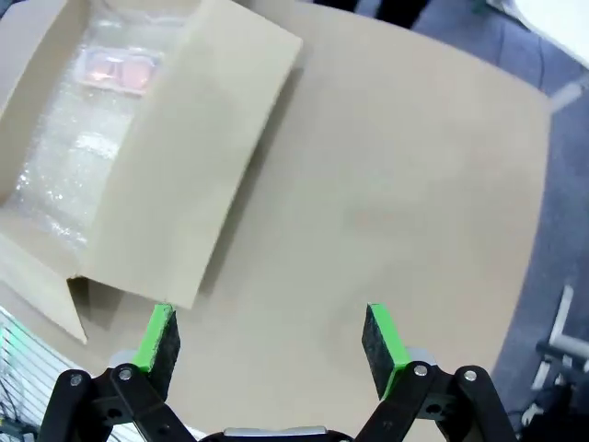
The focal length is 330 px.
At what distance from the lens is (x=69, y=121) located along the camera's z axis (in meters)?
0.397

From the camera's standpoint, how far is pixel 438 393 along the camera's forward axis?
3.47 inches

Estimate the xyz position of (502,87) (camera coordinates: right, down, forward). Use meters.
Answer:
(0.289, -0.195, 0.369)

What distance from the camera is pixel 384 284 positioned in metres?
0.360

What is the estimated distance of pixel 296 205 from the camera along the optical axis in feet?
1.225

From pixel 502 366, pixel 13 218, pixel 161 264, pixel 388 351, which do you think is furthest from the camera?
pixel 502 366

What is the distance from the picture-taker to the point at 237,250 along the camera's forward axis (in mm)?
374

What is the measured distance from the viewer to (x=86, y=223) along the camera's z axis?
1.246 ft

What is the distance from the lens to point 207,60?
1.023 feet

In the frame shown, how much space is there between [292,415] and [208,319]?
154mm

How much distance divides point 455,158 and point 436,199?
0.058 meters

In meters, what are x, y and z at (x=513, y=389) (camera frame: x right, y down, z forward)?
(0.991, 0.737, 1.141)

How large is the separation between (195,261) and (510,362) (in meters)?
1.449

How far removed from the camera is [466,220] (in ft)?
1.177

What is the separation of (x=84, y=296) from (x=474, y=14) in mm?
1970

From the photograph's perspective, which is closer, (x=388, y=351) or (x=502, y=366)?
(x=388, y=351)

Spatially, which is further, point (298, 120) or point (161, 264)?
point (298, 120)

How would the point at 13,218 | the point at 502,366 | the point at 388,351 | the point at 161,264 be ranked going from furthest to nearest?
the point at 502,366 → the point at 13,218 → the point at 161,264 → the point at 388,351

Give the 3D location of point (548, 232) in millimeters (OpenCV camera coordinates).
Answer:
(1156, 25, 1201)

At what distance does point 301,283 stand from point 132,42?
1.338 feet

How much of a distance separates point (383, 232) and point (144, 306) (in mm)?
301

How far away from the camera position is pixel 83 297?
0.384 metres

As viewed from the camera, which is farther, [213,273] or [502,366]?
[502,366]
